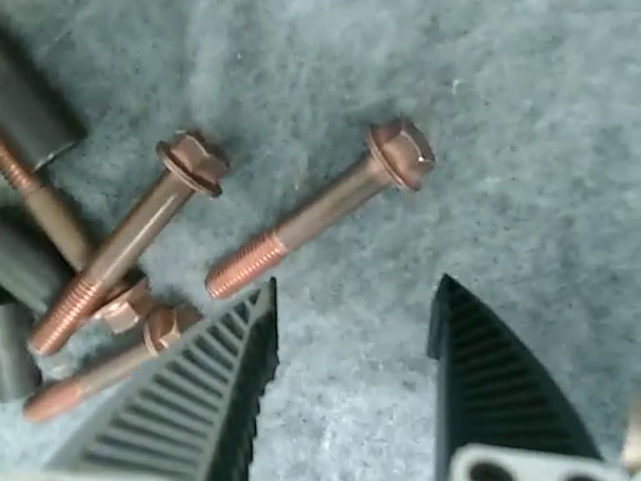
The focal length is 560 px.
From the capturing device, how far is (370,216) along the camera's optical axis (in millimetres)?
157

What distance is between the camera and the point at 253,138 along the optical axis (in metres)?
0.15

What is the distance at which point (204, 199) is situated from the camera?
161 mm

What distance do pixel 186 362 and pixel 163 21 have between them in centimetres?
8.7

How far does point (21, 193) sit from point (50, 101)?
0.03 meters

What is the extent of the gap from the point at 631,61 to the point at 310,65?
0.08 metres

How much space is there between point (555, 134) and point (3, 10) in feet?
0.47

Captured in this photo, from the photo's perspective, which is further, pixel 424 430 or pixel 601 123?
pixel 424 430

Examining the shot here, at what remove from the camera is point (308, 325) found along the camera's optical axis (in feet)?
0.58

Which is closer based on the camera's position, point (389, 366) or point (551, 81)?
point (551, 81)

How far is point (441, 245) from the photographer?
0.520ft

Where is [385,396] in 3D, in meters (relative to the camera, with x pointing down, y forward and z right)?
(0.051, 0.185, 0.021)

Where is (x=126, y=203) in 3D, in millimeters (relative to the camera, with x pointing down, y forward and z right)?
(-11, 169, -57)

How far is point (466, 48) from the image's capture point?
135mm

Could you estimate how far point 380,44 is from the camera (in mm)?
137

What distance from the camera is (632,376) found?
6.68 inches

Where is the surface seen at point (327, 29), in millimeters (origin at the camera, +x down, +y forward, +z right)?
(-51, 136, 2)

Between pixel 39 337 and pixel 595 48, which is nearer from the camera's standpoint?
pixel 595 48

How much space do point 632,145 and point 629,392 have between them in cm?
7.9

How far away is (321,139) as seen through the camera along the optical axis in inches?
5.85

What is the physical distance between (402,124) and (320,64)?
25 mm
